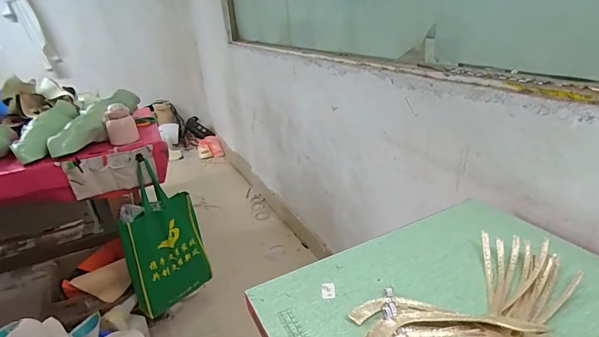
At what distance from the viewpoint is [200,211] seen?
2.470 metres

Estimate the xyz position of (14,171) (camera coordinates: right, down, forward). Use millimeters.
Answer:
(-910, 8, 1194)

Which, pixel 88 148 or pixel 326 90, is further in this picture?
pixel 326 90

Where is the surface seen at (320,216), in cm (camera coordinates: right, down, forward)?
(9.6, 22.4, 172.6)

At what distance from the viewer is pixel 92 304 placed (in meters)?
1.467

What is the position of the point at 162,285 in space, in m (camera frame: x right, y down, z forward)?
(-0.519, 0.441, 1.412)

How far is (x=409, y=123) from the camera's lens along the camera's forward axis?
1.021m

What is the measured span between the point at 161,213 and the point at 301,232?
81.5 cm

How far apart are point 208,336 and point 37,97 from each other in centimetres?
122.9

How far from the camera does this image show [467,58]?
2.987 feet

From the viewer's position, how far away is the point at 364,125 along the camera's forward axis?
1211 millimetres

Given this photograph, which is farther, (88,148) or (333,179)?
(333,179)

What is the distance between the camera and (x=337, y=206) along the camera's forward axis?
5.092 ft

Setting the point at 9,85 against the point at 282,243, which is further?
the point at 282,243

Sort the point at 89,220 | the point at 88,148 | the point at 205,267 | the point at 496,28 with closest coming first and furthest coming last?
the point at 496,28 → the point at 88,148 → the point at 205,267 → the point at 89,220

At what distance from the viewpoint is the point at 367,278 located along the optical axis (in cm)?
59.5

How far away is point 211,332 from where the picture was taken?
1.464 metres

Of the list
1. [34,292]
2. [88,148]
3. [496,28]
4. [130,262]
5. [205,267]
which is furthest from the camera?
[34,292]

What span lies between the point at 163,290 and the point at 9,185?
2.043 feet

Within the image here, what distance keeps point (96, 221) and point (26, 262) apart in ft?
1.222

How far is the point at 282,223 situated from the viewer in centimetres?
218.3

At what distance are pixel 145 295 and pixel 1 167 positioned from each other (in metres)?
0.640

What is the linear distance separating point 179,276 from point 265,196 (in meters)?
1.055
